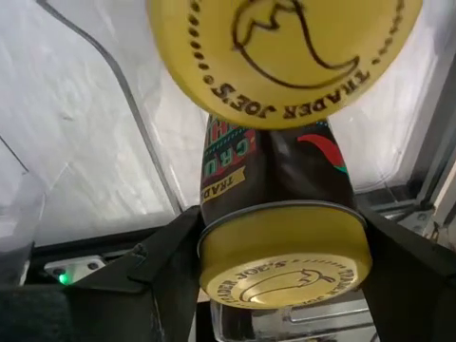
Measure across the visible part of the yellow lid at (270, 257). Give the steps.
Actual span ~ 4.3 cm
Edge pixels: (202, 266), (367, 246)
Span in pixels = sqrt((367 - 202)**2 + (266 - 246)**2) = 166 px
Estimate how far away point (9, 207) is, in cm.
24.0
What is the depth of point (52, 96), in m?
0.179
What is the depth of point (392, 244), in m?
0.076
